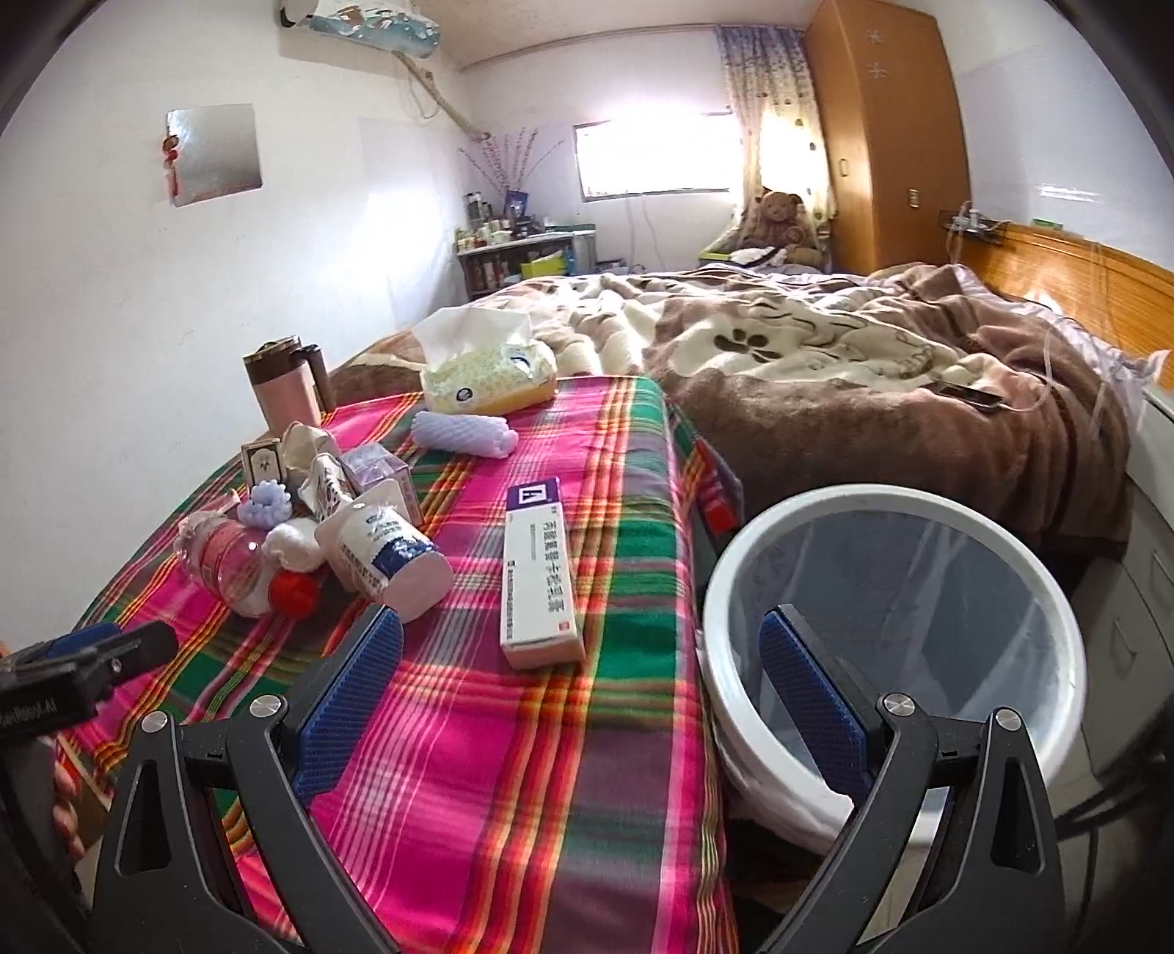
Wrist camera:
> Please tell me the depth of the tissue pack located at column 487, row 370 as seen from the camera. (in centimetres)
44.5 centimetres.
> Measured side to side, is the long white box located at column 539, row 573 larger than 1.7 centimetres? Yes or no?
Yes.
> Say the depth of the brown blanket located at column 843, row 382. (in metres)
0.593 metres.
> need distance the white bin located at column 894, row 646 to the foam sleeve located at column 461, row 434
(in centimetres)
40.7 centimetres.
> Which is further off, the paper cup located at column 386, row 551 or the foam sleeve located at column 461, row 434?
The foam sleeve.
